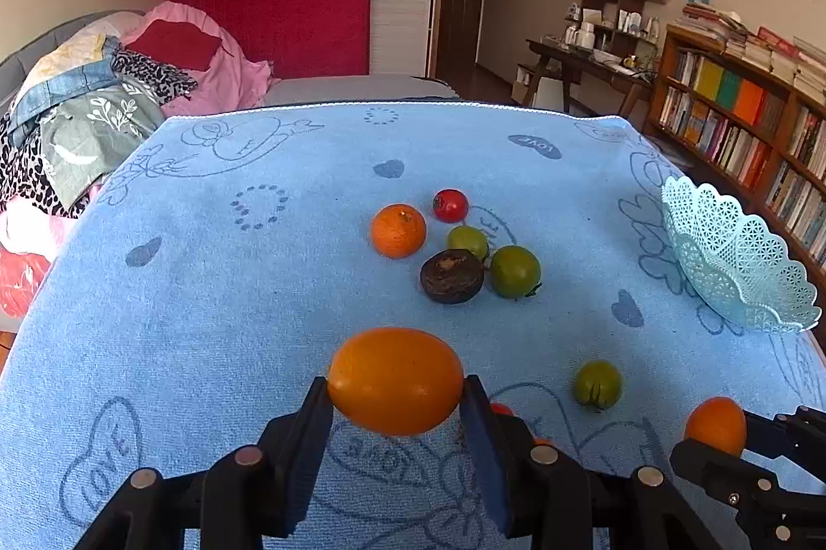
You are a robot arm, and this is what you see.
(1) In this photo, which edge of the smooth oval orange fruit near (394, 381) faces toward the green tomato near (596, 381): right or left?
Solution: right
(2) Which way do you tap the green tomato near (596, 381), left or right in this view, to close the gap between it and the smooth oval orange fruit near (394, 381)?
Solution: left
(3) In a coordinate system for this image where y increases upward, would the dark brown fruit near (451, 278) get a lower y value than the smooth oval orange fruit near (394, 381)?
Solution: no
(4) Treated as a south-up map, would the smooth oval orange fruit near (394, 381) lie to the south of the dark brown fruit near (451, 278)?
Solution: no
